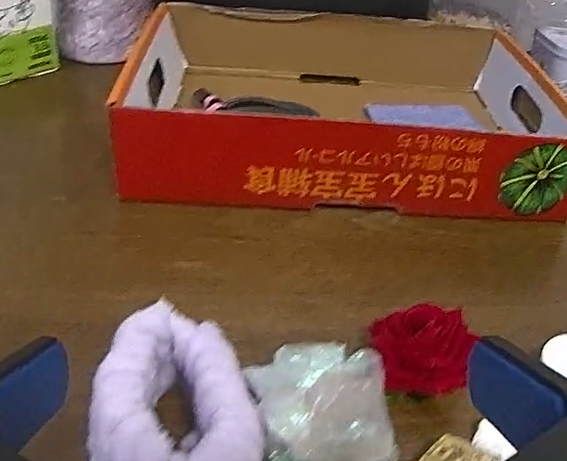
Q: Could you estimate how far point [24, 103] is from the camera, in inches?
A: About 20.7 in from the camera.
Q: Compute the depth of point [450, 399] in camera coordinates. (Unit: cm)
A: Depth: 30.1 cm.
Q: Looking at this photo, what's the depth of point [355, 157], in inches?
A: It's about 15.5 in away.
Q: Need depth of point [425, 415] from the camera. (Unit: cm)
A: The camera is 29.3 cm from point [425, 415].
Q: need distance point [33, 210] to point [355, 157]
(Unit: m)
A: The distance is about 0.216 m.
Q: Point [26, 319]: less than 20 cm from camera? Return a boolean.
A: False
